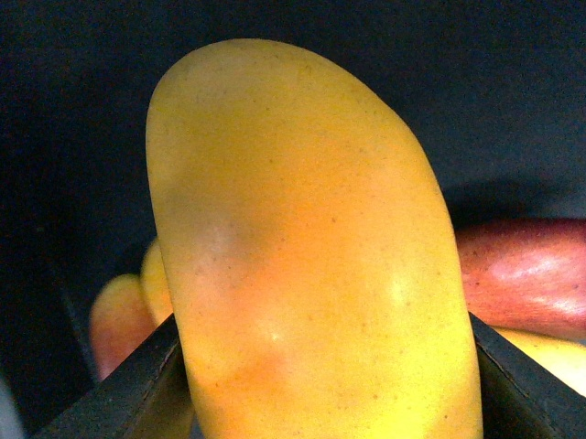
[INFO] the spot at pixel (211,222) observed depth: 64 millimeters
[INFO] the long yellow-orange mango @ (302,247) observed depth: 62 millimeters
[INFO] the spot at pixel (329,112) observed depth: 67 millimeters
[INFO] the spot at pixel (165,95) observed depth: 74 millimeters
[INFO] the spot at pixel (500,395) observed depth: 72 millimeters
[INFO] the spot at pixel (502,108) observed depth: 161 millimeters
